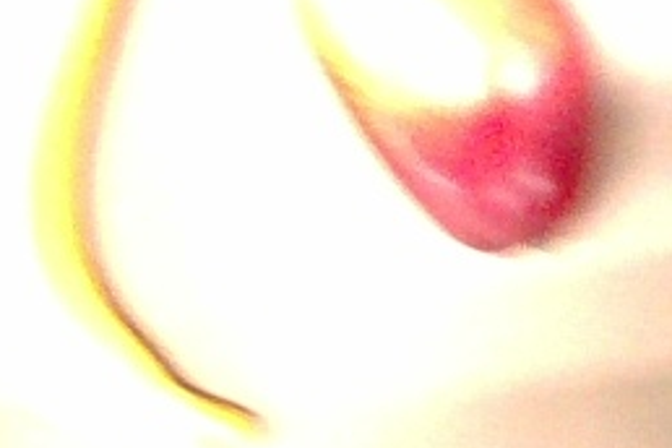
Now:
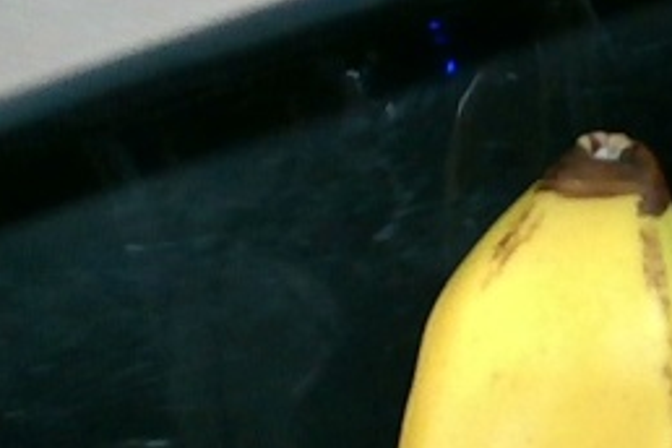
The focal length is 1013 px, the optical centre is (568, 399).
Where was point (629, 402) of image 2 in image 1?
out of view
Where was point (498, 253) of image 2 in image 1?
out of view
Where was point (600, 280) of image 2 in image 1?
out of view
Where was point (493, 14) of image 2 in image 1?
out of view
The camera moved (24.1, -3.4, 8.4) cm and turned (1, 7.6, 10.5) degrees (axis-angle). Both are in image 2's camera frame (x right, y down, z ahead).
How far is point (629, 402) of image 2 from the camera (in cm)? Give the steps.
Match in image 1: out of view, so can't triangulate
Depth ≈ 11.9 cm
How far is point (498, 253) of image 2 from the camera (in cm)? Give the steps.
Match in image 1: out of view, so can't triangulate
Depth ≈ 12.1 cm
